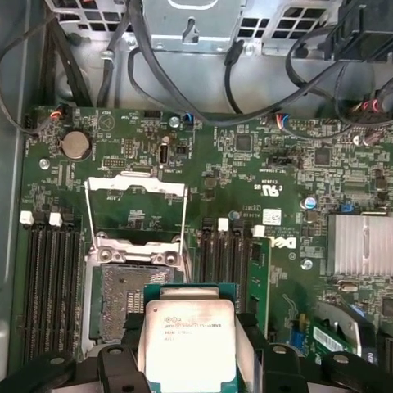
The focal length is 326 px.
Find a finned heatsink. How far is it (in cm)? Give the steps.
Location: (362, 243)
Edges: (362, 275), (364, 215)
Size in pixels = sqrt((364 - 362)**2 + (275 - 215)**2) = 60 px
Physical size ~ 4.1 cm
Distance = focal length * physical size / size in pixels = 326 * 4.1 / 60 = 22.3 cm
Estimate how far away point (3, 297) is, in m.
0.226
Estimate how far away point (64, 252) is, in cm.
23.4
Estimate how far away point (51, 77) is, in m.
0.259
